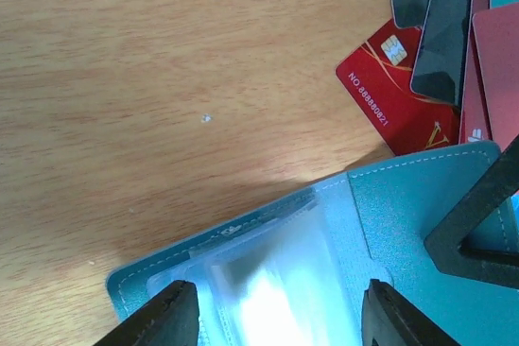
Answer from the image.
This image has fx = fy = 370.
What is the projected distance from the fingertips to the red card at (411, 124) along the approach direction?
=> About 84 millimeters
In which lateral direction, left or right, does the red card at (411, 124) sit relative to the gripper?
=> Right
